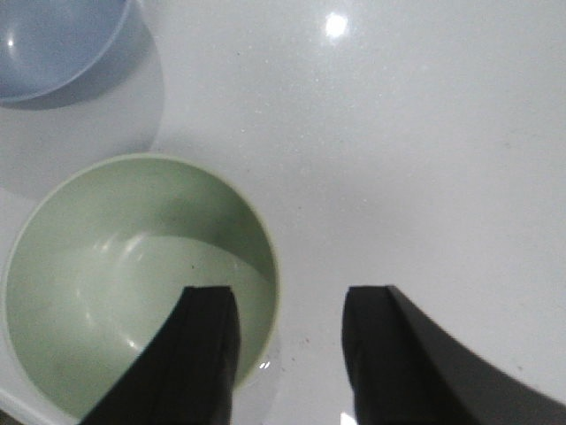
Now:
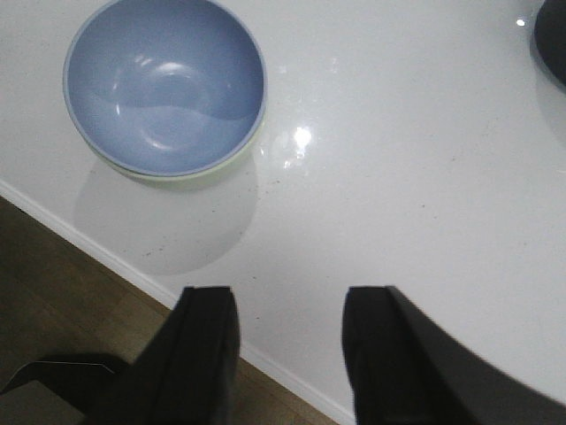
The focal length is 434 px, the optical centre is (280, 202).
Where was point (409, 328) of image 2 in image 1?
on the gripper
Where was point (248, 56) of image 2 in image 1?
[248, 208]
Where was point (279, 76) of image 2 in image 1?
[300, 161]
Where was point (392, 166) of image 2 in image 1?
[479, 304]
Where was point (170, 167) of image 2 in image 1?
hidden
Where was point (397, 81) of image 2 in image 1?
[483, 151]
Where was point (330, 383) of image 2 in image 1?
out of view
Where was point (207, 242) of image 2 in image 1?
out of view
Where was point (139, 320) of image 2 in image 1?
hidden
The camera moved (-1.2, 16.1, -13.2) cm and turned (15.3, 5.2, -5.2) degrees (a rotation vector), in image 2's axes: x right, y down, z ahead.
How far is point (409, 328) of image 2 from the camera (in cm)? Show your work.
Match in image 1: it moves with the camera, so can't triangulate
Depth by eye ~ 9.3 cm
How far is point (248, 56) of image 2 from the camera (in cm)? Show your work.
Match in image 1: (248, 208)
Lens distortion: small
Corrected for the turn = (248, 208) rotated by (-15.3, -5.2, 5.2) degrees = (200, 323)
Parallax in y = 323 - 56 = 267 px
Pixels from centre = 323 - 202 = 121 px
Depth = (focal length * move down - pixels from centre * move ahead) / parallax = (434 * 16.1 - 121 * (-13.2)) / 267 = (6987.4 - (-1597.2)) / 267 = 8584.6 / 267 = 32.2 cm
